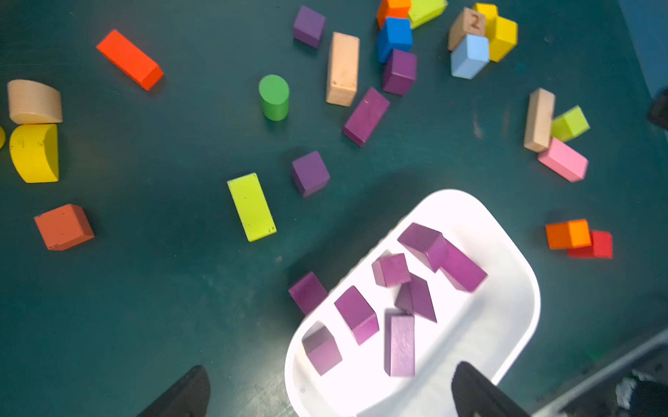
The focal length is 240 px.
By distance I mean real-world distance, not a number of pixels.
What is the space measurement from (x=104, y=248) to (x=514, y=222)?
1.527ft

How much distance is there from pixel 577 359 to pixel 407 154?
0.340 metres

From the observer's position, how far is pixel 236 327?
0.775ft

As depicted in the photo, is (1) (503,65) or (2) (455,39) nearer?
(2) (455,39)

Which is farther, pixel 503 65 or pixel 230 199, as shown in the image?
pixel 503 65

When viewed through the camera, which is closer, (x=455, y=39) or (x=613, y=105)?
(x=455, y=39)

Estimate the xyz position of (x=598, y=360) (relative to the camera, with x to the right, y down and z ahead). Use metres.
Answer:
(0.358, 0.192, 0.322)

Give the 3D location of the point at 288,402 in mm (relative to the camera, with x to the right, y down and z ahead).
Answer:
(-47, 186, 234)

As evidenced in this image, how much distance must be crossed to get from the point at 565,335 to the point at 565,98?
0.313 metres

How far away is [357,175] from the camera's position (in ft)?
0.953

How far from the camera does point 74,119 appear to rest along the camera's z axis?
0.239m

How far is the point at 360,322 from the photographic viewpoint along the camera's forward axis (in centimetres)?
23.4

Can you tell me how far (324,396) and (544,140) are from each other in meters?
0.403

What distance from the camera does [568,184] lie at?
0.355 metres

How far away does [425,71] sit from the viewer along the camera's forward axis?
0.332 metres

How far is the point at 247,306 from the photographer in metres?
0.242

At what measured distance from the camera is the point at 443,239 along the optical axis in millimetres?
269

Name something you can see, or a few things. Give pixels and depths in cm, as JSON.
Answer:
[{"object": "stray bricks", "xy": [366, 116], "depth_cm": 28.8}, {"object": "lone brick", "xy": [308, 292], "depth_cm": 22.9}, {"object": "bin", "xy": [476, 334], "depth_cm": 26.7}, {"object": "green cylinder", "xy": [274, 97], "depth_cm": 25.2}]
